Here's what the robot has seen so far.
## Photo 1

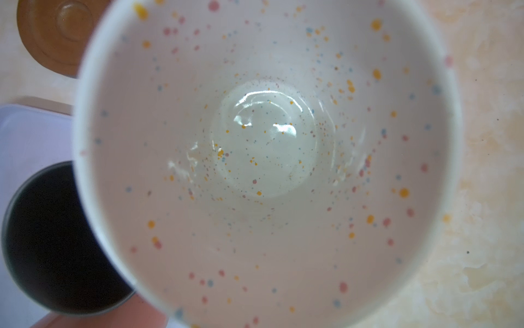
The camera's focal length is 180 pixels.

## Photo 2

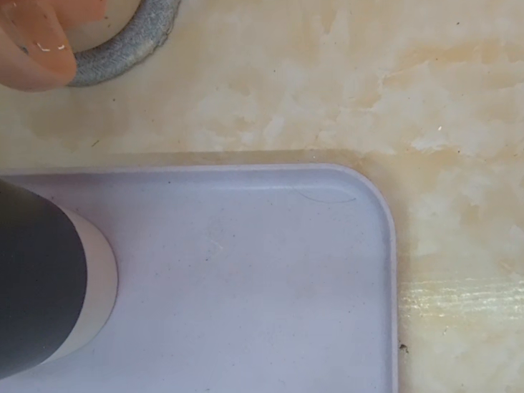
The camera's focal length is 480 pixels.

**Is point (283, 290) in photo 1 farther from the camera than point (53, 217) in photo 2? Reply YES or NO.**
NO

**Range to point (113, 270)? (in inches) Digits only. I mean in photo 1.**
5.4

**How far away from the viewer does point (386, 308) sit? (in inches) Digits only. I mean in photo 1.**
8.9

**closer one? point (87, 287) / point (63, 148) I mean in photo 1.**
point (87, 287)

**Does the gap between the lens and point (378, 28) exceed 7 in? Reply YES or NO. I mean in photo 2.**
YES

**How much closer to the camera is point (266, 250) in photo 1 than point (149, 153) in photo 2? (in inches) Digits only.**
7.3

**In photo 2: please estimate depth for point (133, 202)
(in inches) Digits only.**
10.3

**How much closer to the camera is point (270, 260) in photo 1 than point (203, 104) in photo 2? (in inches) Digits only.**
7.2

